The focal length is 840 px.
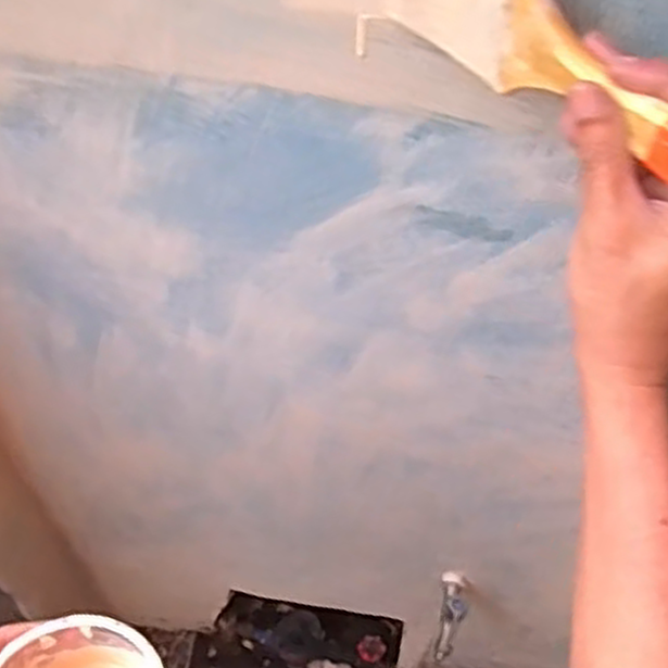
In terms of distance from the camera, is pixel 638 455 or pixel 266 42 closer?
pixel 638 455

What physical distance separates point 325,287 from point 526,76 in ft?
0.93

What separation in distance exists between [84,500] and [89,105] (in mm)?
635

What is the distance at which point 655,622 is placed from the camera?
13.98 inches

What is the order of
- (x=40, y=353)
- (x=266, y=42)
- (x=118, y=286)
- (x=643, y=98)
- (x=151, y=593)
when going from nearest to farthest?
(x=643, y=98) → (x=266, y=42) → (x=118, y=286) → (x=40, y=353) → (x=151, y=593)

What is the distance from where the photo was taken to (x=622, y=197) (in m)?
0.34

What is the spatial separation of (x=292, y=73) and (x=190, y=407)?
42.9 centimetres

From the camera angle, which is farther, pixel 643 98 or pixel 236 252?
pixel 236 252

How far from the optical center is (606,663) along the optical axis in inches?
14.47

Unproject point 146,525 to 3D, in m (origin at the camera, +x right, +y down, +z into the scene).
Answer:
(-0.239, 0.244, 1.078)

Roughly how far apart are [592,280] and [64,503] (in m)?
0.86

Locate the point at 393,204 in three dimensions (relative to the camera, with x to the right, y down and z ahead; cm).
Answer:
(3.9, -8.3, 54.8)

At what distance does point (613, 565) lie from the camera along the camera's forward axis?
1.211ft

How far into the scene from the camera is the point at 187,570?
4.001 feet

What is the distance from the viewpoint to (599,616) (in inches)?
14.73

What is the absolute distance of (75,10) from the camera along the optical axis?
47.3 cm

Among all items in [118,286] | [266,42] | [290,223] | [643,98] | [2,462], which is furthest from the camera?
[2,462]

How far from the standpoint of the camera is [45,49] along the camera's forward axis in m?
0.50

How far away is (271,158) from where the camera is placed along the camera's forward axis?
21.15 inches

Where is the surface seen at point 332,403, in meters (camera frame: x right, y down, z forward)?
(-0.001, 0.064, 0.774)

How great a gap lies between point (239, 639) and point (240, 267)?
106.0 cm

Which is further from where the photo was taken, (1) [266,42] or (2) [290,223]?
(2) [290,223]

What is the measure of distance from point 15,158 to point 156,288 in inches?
5.59
